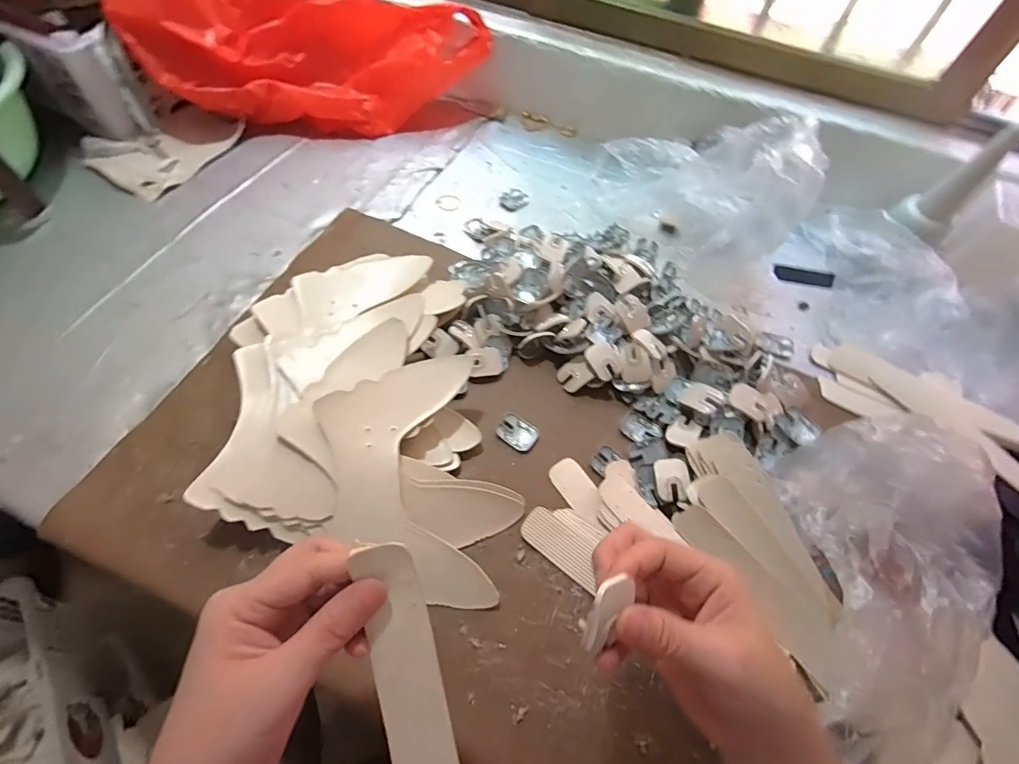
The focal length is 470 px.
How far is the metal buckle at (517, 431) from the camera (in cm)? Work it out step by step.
Edge pixels: (500, 421), (534, 445)
Physical size ≈ 4.1 cm
Apparent size = √((534 − 500)² + (445 − 421)²) = 42 px
Depth = focal length × physical size ÷ apparent size = 470 × 4.1 ÷ 42 = 45.9 cm
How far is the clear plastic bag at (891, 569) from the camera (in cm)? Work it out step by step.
Edge pixels: (862, 419), (930, 763)
Physical size ≈ 26.4 cm
Apparent size = √((930 − 862)² + (763 − 419)²) = 351 px
Depth = focal length × physical size ÷ apparent size = 470 × 26.4 ÷ 351 = 35.4 cm
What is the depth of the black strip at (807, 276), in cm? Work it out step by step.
Edge pixels: (773, 272), (834, 282)
Physical size ≈ 8.1 cm
Apparent size = √((834 − 773)² + (282 − 272)²) = 62 px
Depth = focal length × physical size ÷ apparent size = 470 × 8.1 ÷ 62 = 61.4 cm
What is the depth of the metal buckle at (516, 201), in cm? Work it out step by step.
Edge pixels: (498, 200), (529, 200)
Physical size ≈ 4.4 cm
Apparent size = 529 − 498 = 31 px
Depth = focal length × physical size ÷ apparent size = 470 × 4.4 ÷ 31 = 66.7 cm
